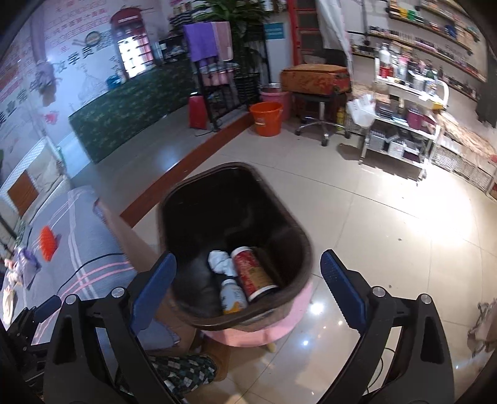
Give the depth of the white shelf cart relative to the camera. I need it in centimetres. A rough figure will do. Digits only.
82
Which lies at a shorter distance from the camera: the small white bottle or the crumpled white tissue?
small white bottle
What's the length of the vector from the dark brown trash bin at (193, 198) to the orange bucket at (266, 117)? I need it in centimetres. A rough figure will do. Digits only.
132
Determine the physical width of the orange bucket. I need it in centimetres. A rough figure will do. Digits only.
25
